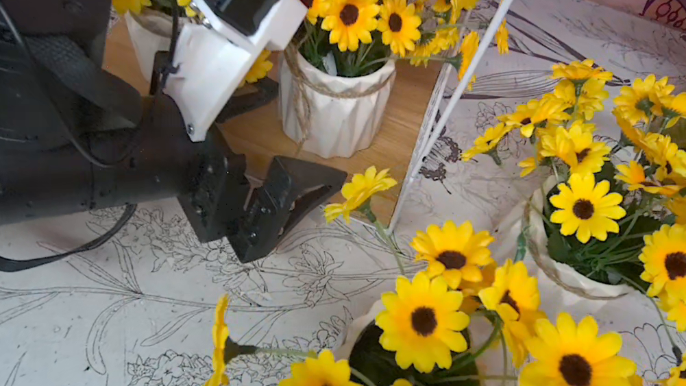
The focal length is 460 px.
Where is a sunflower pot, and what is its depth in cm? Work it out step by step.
Position in the image: (333, 110)
Endpoints: (279, 98), (384, 111)
Span in pixels = √((384 - 279)² + (111 - 98)²) = 106 px
Actual span ≈ 8.2 cm
Depth = focal length × actual span / span in pixels = 460 × 8.2 / 106 = 35.6 cm
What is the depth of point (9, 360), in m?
0.29
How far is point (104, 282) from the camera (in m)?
0.32
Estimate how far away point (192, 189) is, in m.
0.28
